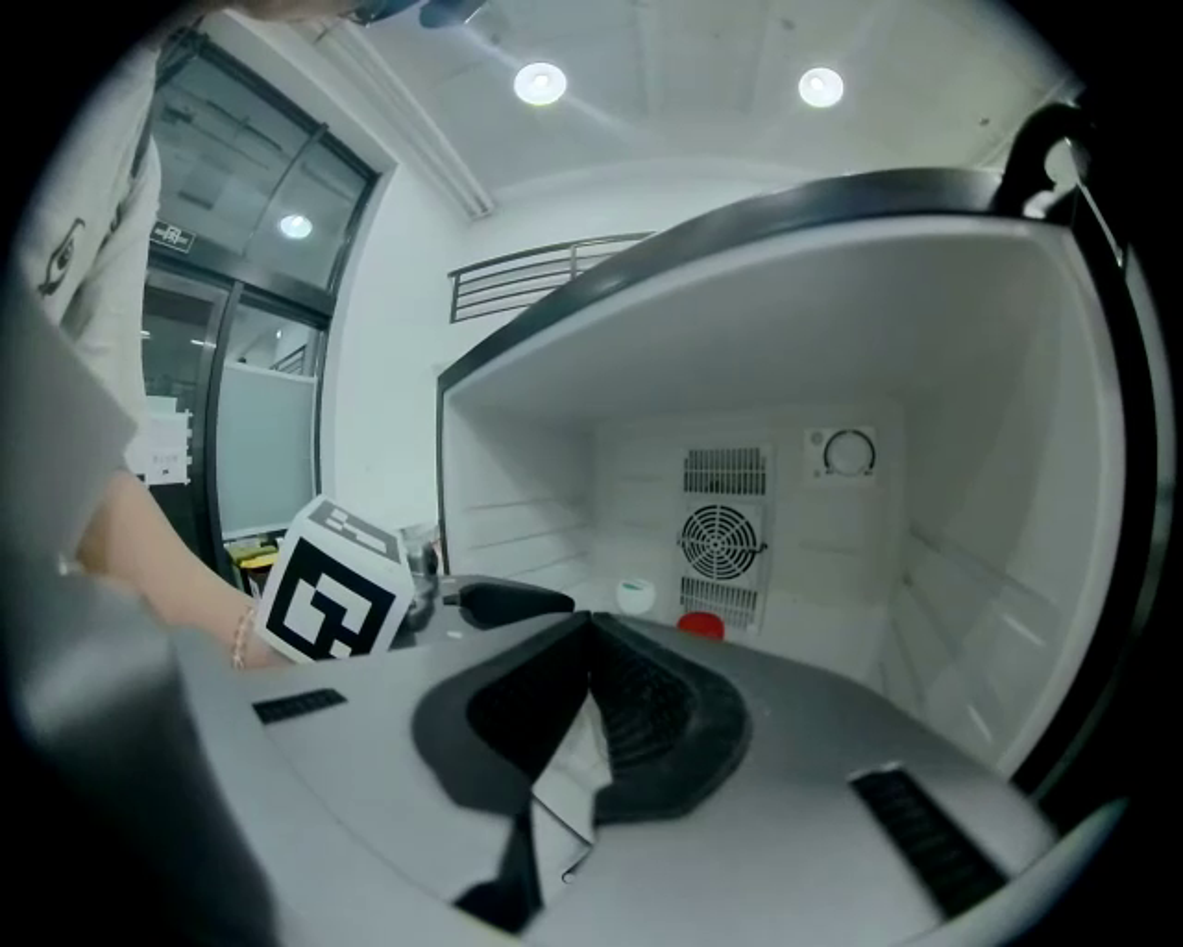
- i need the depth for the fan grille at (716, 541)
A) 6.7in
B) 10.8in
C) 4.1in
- B
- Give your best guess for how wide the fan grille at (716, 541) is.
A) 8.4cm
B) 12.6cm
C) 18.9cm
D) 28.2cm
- A
